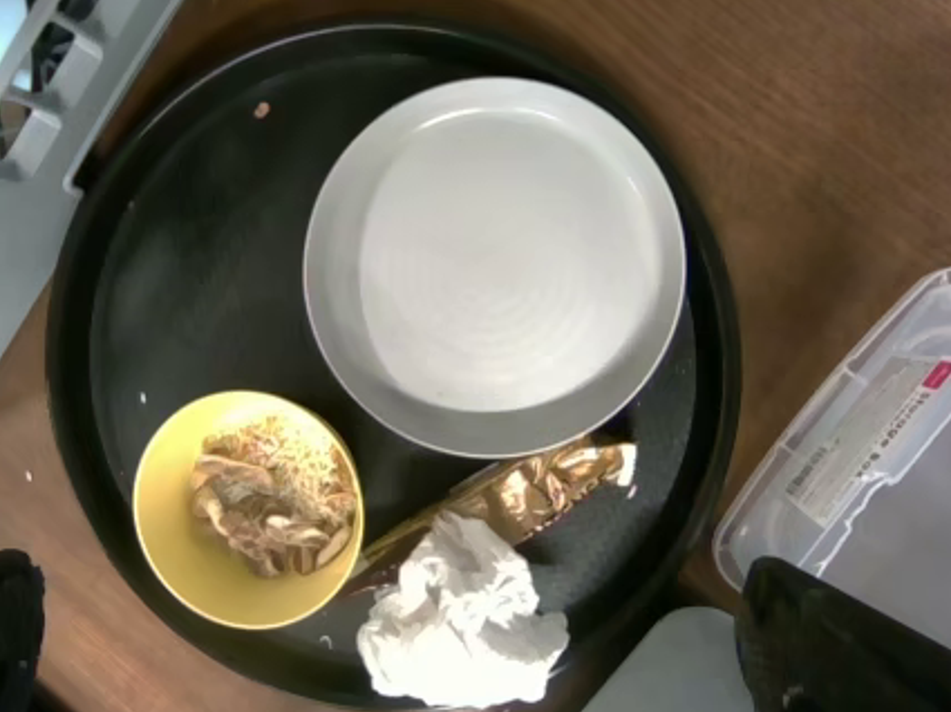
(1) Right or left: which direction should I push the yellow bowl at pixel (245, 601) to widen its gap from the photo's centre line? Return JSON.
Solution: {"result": "left"}
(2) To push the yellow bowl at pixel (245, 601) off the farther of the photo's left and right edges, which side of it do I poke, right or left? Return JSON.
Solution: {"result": "left"}
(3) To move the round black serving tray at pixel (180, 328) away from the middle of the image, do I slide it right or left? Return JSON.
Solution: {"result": "left"}
